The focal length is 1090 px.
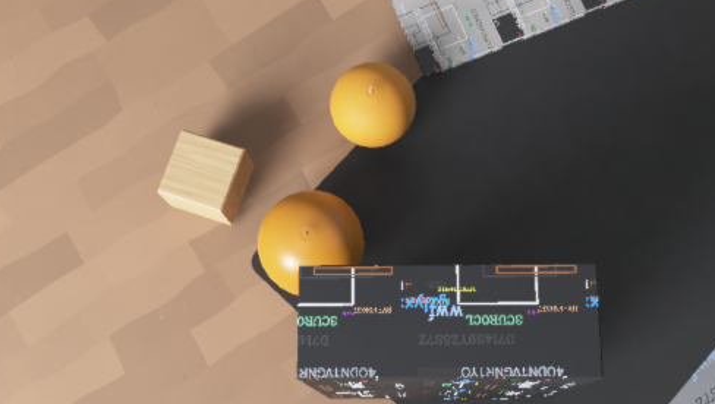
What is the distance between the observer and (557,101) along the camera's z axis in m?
0.797

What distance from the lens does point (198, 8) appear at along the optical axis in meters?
0.832

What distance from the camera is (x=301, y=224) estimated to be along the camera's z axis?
28.32 inches

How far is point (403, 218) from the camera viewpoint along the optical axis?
78.4 centimetres

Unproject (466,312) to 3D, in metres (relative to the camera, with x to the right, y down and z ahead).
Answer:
(0.055, 0.055, 0.549)

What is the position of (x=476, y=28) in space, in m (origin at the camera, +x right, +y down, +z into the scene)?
(0.089, -0.129, 0.803)

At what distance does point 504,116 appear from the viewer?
797 millimetres

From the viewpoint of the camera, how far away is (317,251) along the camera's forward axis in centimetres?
71.6

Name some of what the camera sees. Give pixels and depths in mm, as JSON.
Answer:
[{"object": "block", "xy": [207, 177], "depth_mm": 753}, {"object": "box", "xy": [449, 330], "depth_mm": 547}]

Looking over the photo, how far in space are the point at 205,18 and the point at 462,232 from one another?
25.5 centimetres

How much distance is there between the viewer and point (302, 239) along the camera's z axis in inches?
28.22

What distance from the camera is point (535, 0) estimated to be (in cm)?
80.6
